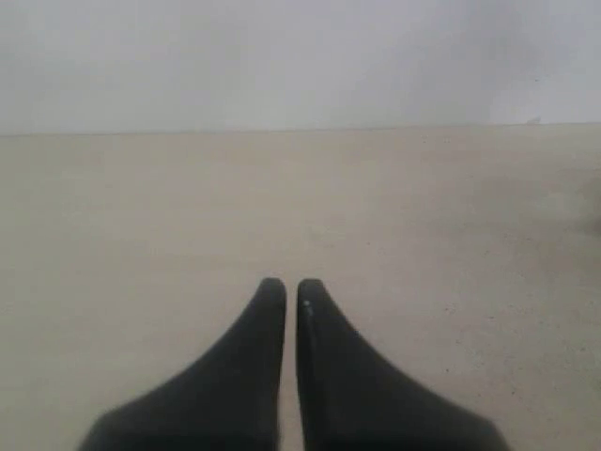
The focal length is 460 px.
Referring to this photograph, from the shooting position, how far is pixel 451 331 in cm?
33.3

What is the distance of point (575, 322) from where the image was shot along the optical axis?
1.096ft

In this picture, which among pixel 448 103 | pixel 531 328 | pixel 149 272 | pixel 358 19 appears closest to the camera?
pixel 531 328

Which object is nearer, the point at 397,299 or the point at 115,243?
the point at 397,299

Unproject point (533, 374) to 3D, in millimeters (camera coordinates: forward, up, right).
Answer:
(302, -110, 152)

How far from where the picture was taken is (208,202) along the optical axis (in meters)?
0.50

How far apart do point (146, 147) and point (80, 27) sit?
0.17 meters

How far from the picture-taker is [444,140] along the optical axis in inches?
24.87

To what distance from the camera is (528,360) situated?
311 millimetres

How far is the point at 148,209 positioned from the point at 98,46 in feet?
0.85

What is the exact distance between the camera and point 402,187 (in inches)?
20.46

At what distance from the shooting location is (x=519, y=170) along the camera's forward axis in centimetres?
55.0

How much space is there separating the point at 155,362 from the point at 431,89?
511 millimetres

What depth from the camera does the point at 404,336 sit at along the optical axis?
13.04 inches

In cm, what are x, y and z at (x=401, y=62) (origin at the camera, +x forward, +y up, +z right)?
(62.5, 19.1, 13.8)

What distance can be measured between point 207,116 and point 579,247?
1.580 feet

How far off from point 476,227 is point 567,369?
0.541 ft

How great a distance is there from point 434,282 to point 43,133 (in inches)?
22.87

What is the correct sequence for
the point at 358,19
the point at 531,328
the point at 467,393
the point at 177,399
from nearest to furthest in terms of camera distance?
the point at 177,399
the point at 467,393
the point at 531,328
the point at 358,19

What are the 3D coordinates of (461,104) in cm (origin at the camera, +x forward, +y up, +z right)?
(66.3, 14.2, 23.3)

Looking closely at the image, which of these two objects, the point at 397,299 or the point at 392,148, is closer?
the point at 397,299

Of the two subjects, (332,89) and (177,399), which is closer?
(177,399)

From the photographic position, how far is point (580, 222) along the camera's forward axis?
1.479 feet
